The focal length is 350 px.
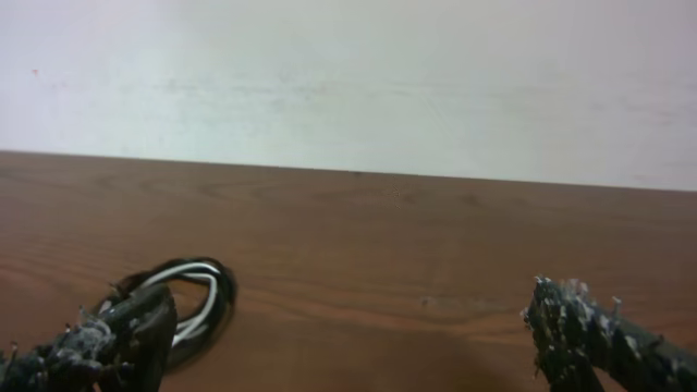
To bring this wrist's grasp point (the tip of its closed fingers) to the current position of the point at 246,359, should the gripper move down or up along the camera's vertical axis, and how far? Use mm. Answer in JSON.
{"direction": "down", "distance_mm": 106}

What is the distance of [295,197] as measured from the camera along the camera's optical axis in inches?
21.90

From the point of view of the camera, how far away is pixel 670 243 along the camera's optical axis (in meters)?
0.443

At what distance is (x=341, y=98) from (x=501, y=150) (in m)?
0.281

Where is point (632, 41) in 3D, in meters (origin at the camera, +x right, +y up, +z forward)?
(0.403, 0.214, 0.492)

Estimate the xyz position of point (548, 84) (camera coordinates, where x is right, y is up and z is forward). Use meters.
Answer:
(0.308, 0.167, 0.532)

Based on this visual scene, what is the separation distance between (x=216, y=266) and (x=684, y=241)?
1.891 ft

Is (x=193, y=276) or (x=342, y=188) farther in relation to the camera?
(x=342, y=188)

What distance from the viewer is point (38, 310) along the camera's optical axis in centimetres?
34.9

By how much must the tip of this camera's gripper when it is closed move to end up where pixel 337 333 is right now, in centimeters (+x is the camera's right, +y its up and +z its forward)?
(-0.7, -9.3, 22.8)

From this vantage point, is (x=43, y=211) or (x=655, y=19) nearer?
(x=655, y=19)

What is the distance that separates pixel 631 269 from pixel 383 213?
29.9 cm

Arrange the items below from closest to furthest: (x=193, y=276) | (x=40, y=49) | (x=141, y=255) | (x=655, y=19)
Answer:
(x=193, y=276), (x=141, y=255), (x=655, y=19), (x=40, y=49)

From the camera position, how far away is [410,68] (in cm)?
55.2

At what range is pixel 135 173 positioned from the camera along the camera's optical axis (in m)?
0.640

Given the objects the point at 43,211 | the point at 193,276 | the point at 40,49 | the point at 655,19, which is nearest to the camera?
the point at 193,276

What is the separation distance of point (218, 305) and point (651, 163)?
0.669 metres

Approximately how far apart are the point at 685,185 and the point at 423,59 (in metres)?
0.472

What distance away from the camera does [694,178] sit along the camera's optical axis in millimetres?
559

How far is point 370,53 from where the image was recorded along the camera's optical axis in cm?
55.1

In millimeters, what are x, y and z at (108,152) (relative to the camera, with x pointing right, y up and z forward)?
(-479, 84, 710)

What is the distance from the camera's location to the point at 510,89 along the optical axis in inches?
21.39

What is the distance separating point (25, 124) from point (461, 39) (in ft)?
2.786

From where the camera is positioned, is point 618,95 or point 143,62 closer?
point 618,95

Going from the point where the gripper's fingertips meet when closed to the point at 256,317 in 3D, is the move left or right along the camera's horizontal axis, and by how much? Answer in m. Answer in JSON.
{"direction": "left", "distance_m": 0.085}

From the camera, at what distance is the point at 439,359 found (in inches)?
11.74

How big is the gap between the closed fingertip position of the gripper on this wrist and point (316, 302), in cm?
27.5
